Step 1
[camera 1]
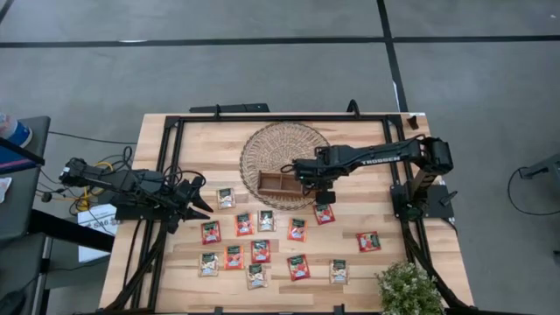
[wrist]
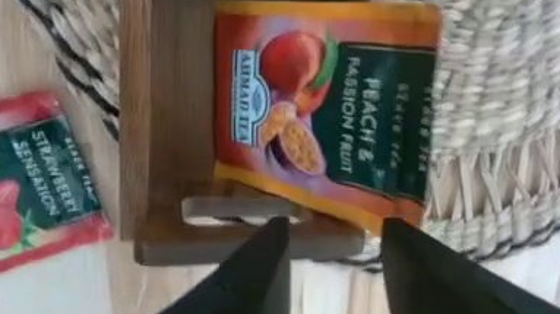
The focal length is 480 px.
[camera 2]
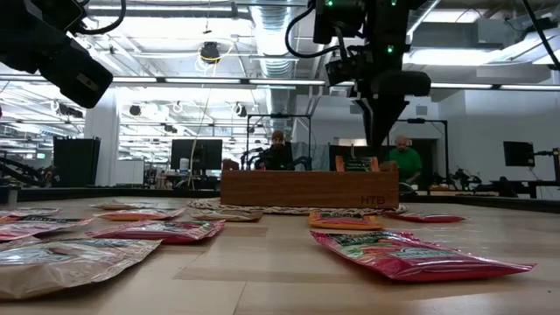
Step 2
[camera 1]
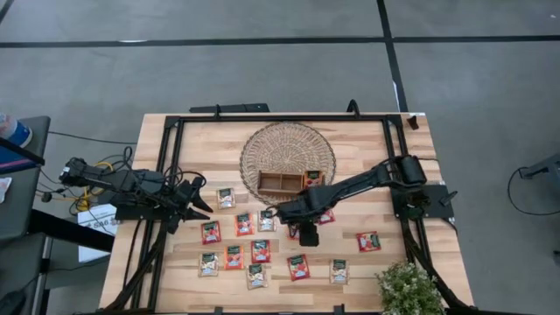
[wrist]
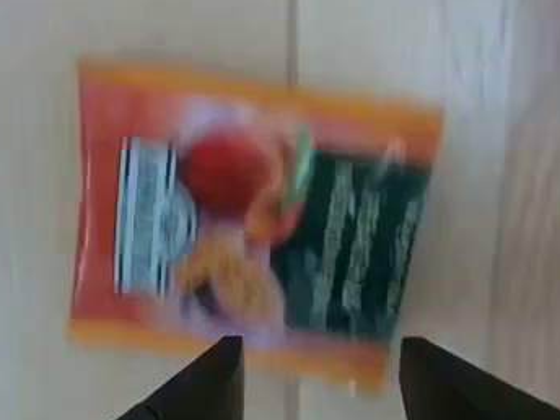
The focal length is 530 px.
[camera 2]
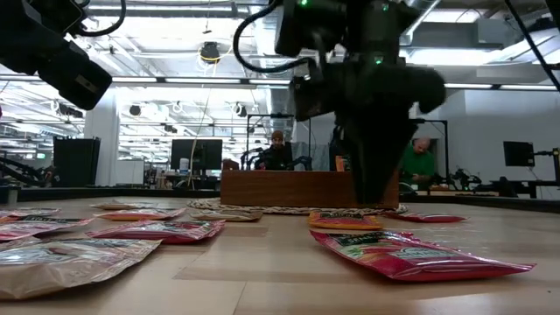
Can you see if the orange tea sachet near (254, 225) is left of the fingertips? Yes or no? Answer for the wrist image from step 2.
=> Yes.
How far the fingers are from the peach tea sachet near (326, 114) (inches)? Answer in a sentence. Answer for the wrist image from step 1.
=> The gap is 1.7 in.
